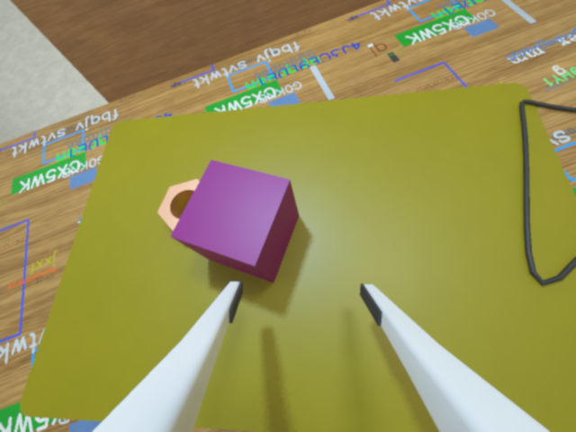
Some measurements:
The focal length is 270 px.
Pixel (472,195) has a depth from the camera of 20 centimetres.
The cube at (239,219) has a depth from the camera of 16 centimetres.
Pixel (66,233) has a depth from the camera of 23 centimetres.
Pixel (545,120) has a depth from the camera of 21 centimetres.
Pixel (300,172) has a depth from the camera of 23 centimetres.
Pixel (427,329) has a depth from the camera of 17 centimetres.
